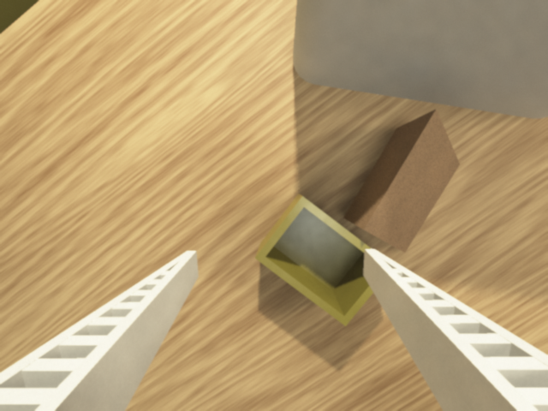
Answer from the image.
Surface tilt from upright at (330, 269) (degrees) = 90°
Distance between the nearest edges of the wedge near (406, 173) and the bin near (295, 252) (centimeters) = 0.8 cm
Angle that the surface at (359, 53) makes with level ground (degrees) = 90°
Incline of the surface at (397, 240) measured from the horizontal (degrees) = 45°
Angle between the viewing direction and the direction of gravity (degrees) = 5°
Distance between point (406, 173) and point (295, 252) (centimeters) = 14.2 cm
